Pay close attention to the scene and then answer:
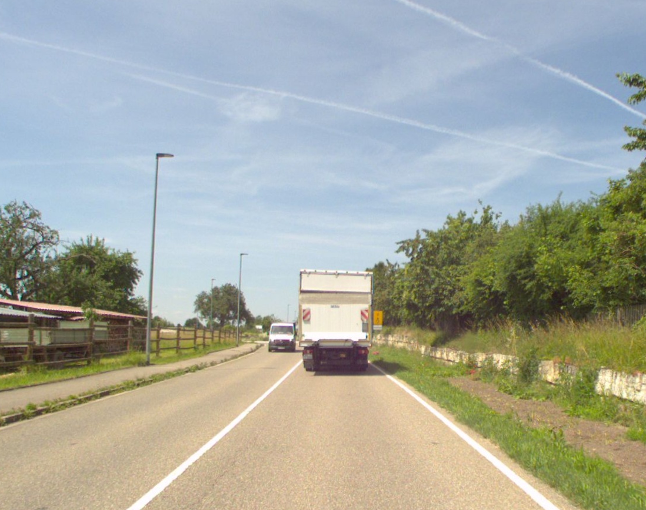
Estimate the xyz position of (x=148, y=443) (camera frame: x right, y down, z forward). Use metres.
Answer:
(-2.39, 2.58, 7.72)

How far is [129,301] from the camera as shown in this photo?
44.9 meters

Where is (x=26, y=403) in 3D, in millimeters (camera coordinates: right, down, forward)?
(-5571, 2811, 10806)

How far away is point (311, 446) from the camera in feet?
24.0

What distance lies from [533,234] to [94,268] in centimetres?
3649

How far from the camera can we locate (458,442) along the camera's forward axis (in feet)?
24.3

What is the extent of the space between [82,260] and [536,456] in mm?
43303

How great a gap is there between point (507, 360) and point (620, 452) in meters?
9.68

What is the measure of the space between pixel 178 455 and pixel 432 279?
72.7 feet

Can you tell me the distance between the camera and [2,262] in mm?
34272

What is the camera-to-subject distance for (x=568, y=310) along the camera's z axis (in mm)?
17930

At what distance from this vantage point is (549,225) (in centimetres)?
1908

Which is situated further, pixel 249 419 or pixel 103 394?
pixel 103 394

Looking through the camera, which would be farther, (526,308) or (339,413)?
(526,308)

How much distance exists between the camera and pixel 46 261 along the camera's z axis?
37.2 m

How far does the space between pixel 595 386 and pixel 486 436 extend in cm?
378

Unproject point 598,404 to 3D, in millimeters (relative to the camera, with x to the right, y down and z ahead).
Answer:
(5151, 2754, 10126)

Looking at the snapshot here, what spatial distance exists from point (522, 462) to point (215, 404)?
738 centimetres

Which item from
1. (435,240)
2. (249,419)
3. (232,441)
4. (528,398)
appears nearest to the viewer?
(232,441)

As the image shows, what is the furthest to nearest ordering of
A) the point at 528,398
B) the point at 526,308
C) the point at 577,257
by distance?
the point at 526,308 > the point at 577,257 > the point at 528,398

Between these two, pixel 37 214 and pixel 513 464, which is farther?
pixel 37 214

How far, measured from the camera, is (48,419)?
984cm

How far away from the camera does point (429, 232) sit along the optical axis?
30.5 meters
